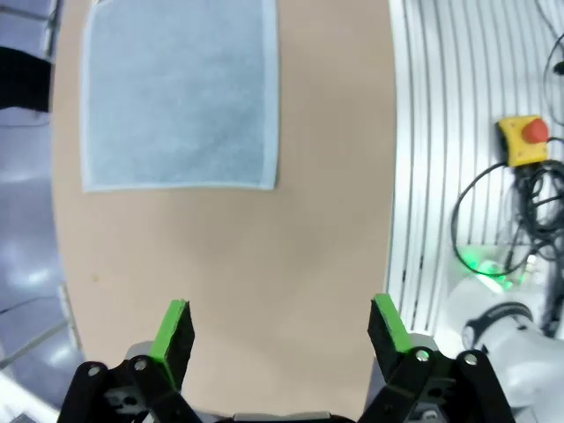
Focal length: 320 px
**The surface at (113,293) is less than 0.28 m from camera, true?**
nope

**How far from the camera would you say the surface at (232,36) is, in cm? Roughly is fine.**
The depth is 39 cm.

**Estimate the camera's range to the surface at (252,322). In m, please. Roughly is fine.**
Estimated at 0.47 m.

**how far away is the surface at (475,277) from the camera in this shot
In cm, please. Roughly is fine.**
About 49 cm from the camera.

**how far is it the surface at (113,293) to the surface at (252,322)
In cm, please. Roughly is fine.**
Close to 27 cm.

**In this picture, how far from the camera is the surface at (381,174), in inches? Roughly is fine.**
15 in.

